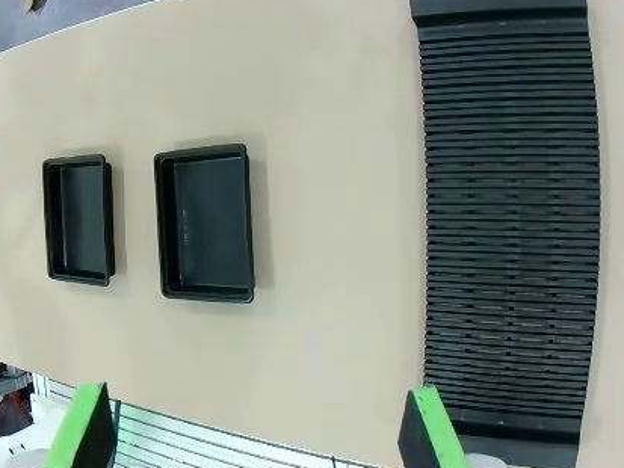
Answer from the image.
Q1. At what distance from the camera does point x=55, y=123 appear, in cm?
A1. 78.8 cm.

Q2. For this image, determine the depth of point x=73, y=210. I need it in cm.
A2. 78.4 cm.

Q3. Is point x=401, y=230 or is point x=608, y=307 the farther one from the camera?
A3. Point x=401, y=230.

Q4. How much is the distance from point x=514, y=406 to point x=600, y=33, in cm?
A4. 39.4 cm.

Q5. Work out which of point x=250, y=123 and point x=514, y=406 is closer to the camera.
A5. Point x=514, y=406.

